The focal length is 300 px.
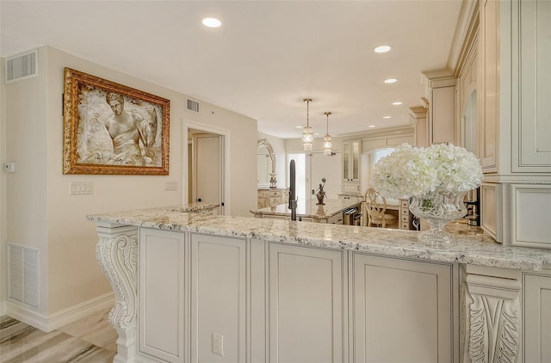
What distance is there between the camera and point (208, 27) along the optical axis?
2242mm

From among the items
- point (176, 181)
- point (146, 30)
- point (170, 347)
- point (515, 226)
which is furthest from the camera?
point (176, 181)

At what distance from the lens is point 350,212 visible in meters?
4.97

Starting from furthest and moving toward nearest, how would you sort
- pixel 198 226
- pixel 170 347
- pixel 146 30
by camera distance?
pixel 146 30 > pixel 170 347 > pixel 198 226

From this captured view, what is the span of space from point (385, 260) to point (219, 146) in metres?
3.94

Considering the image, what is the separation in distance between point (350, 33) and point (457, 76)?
53.7 inches

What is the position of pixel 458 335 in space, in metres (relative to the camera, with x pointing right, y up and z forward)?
(0.73, -0.61, 1.20)

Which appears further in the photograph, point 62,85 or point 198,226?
point 62,85

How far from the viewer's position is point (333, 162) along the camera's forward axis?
335 inches

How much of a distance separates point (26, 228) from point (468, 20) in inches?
154

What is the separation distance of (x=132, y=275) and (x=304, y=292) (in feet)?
3.82

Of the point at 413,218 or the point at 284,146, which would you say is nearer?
the point at 413,218

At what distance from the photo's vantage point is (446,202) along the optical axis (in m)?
1.12

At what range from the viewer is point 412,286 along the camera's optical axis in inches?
49.7

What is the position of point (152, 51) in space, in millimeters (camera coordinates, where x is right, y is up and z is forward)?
(-1088, 1157, 2662)

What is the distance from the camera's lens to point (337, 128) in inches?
272

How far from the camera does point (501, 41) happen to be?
1.12 metres

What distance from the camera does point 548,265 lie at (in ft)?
3.45

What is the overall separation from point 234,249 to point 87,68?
2.46 m

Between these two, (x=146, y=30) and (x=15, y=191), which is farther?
(x=15, y=191)

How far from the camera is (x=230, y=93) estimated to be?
3.96m

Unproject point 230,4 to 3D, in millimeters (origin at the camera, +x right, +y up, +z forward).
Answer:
(-295, 1153, 1956)

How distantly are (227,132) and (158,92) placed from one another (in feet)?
4.66
